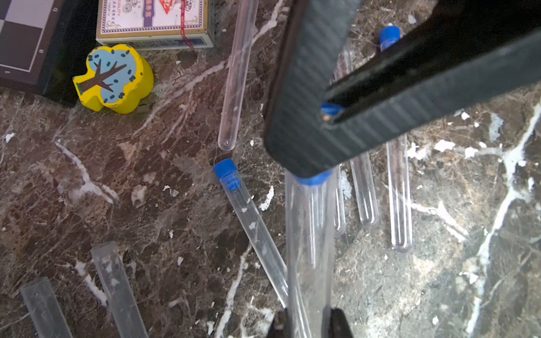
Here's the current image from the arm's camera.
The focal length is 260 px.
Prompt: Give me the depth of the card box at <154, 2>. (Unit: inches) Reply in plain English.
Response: The card box at <154, 2> lies at roughly 8.8 inches from the camera.

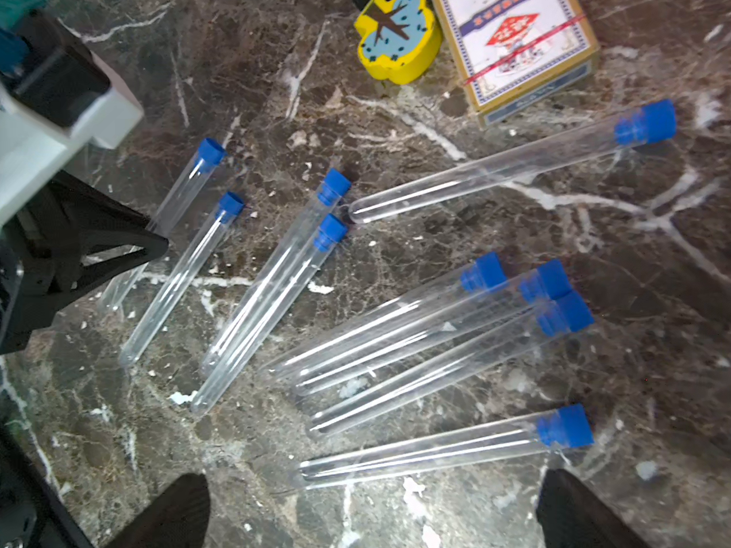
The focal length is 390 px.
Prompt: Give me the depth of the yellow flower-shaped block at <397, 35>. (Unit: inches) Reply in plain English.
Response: The yellow flower-shaped block at <397, 35> lies at roughly 9.1 inches from the camera.

